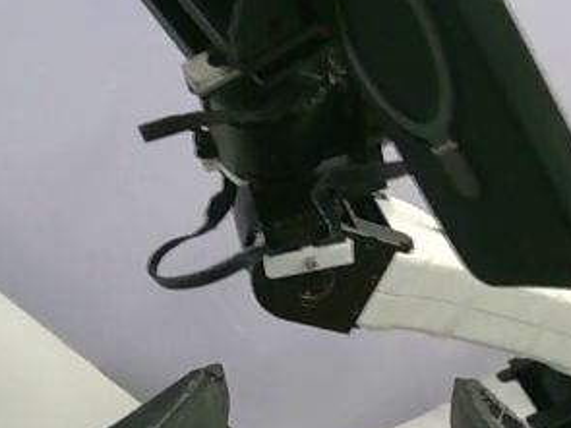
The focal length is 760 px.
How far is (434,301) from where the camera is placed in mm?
391

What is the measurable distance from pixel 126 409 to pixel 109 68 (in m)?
0.323

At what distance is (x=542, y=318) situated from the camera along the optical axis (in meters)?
0.418

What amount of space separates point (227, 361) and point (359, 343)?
5.66 inches

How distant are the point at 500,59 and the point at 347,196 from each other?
19.5cm

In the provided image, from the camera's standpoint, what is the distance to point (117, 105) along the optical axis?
75.1cm

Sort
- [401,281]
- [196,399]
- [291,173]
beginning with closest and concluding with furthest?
[196,399] < [291,173] < [401,281]

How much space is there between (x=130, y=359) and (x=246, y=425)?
14.7 cm

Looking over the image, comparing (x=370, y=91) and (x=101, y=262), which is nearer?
(x=370, y=91)

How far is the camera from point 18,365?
68.2cm

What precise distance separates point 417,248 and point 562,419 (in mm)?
182

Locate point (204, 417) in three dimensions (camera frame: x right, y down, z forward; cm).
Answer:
(-1.4, 3.4, 12.6)

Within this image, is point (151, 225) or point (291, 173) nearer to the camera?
point (291, 173)

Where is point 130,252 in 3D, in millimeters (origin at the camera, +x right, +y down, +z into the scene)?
(-155, 41, 789)

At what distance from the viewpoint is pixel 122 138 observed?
2.488 ft

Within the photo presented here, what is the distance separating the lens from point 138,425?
0.112 metres

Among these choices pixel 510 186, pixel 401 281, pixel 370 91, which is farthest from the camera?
pixel 401 281

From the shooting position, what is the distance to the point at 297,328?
812 mm

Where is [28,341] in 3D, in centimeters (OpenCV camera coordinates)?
(-23.6, 11.9, 71.7)

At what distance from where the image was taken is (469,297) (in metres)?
0.397

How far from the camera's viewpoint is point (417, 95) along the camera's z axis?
0.604 ft

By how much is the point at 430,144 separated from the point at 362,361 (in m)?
0.660
